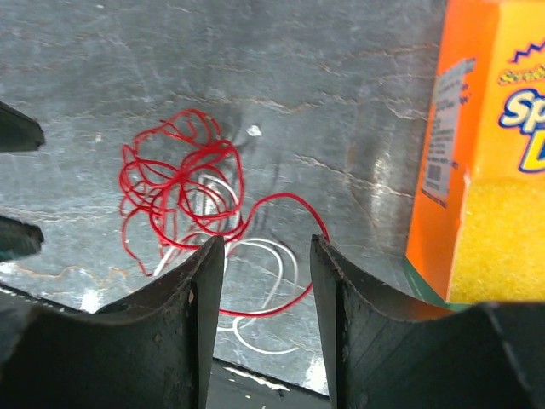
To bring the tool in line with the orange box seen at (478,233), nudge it right.
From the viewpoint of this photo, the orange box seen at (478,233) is 109 millimeters away.
